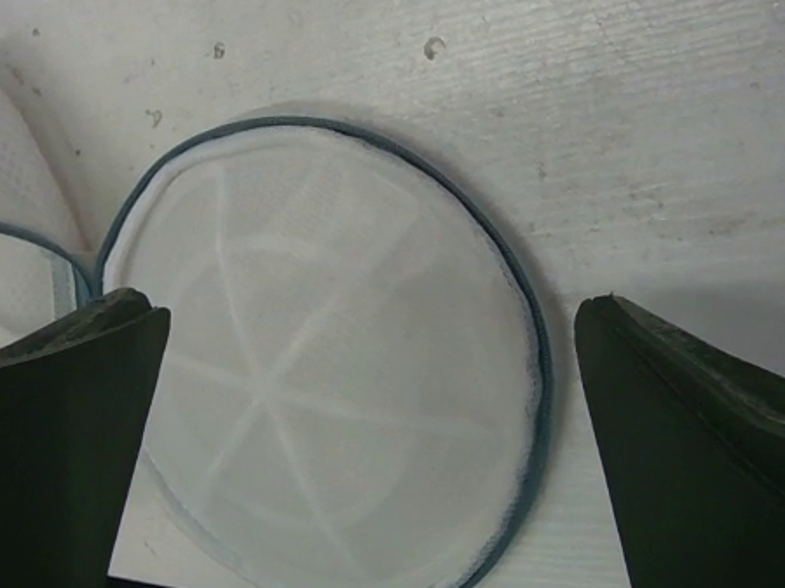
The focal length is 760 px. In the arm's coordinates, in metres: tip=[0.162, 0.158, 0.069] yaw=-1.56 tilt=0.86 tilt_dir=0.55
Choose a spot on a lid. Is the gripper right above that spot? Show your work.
Lid: at (342, 452)
Spot straight below the gripper: (487, 247)
Gap right in the image ≈ -0.041 m
Gap up in the image ≈ -0.067 m
Image right, in the arm's axes = (cos(yaw), sin(yaw)) = (cos(-1.56), sin(-1.56)) = (0.011, -1.000)
Image up, in the arm's axes = (-sin(yaw), cos(yaw)) = (1.000, 0.011)
Move = gap right · image right + gap up · image up = -0.041 · (0.011, -1.000) + (-0.067) · (1.000, 0.011) = (-0.067, 0.040) m
Goal = tip + move = (0.162, 0.158) + (-0.067, 0.040) = (0.095, 0.198) m
Length of the move = √((-0.067)² + 0.040²) = 0.078 m
Lined up (within 0.02 m)? 0.078 ≥ 0.02, so no
